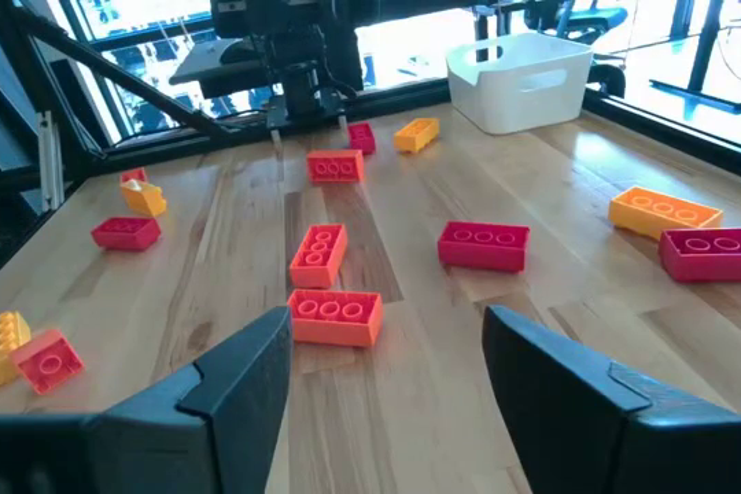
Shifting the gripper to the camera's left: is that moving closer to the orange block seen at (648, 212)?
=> no
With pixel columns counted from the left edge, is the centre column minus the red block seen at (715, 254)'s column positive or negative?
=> negative
